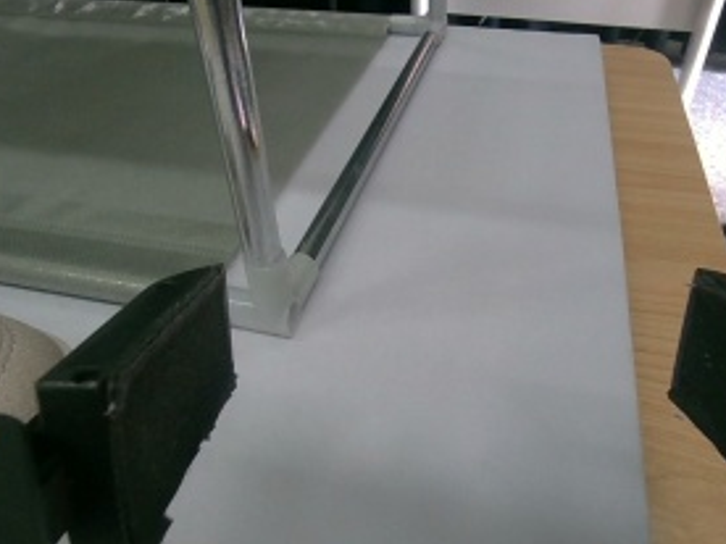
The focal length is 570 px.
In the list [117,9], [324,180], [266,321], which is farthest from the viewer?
[117,9]

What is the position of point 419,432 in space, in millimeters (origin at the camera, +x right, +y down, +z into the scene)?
(15, 41, 146)

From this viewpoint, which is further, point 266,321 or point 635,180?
point 635,180

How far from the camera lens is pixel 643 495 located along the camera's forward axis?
0.424ft

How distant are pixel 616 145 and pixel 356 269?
161 millimetres

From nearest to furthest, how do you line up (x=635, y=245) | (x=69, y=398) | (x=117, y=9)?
1. (x=69, y=398)
2. (x=635, y=245)
3. (x=117, y=9)

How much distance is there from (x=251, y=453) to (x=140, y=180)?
0.471 feet

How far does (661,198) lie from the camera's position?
9.42 inches

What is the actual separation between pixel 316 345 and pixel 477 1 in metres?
1.50

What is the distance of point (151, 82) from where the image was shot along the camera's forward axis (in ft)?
1.05

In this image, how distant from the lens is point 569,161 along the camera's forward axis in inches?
9.65

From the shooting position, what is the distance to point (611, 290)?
0.18 m

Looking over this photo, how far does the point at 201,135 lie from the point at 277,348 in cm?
14.1

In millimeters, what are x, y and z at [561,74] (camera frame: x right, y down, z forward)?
(113, -112, 318)

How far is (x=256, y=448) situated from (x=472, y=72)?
0.25m

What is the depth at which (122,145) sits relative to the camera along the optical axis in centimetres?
26.5

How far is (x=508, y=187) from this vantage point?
0.23 meters

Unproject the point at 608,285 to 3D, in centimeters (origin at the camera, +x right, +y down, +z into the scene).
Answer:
(8.1, 0.4, 18.4)

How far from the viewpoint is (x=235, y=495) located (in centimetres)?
13.6

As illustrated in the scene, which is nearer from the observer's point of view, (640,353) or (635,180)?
(640,353)

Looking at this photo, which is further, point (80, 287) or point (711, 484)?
point (80, 287)

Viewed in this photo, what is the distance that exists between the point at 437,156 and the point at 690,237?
0.11m

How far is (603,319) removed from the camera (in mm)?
173
